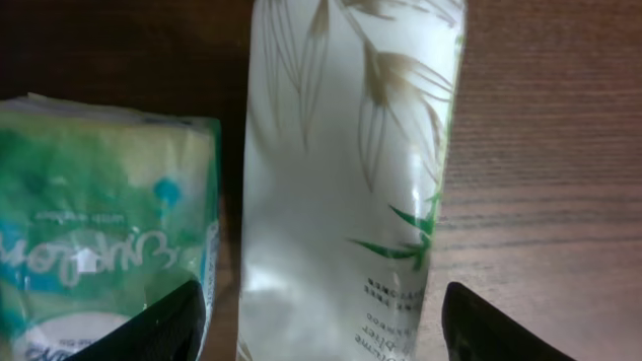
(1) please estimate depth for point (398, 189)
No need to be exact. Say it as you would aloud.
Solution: Eight centimetres
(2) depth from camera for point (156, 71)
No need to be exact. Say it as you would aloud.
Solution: Ten centimetres
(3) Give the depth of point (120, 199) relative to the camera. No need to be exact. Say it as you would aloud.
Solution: Eight centimetres
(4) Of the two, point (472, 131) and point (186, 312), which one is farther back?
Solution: Point (472, 131)
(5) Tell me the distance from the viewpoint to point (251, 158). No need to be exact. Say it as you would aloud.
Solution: Nine centimetres
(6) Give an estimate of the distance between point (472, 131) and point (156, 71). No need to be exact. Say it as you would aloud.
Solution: Eleven centimetres
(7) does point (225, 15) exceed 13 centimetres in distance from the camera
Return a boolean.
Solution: False
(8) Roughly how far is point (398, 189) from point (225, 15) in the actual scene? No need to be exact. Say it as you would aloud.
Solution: Seven centimetres
